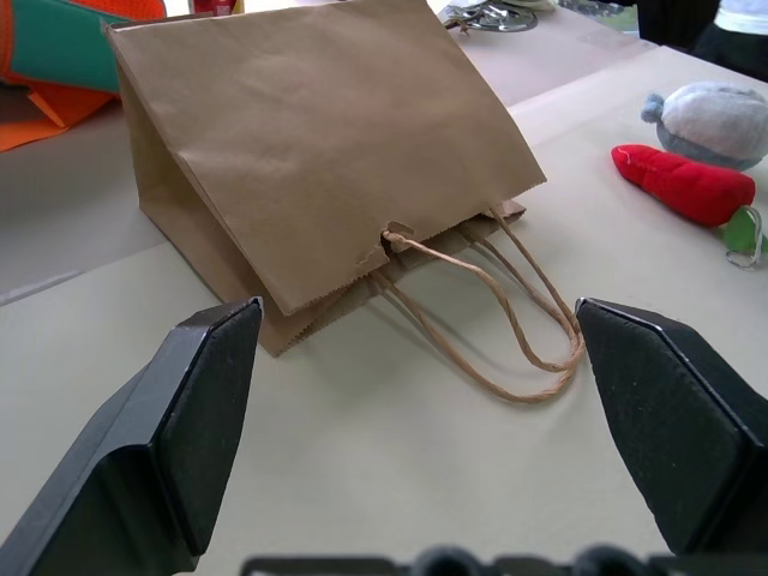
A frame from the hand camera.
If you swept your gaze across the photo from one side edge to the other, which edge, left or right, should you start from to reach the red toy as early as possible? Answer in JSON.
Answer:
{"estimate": "right"}
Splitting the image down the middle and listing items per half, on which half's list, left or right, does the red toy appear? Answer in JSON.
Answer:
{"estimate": "right"}
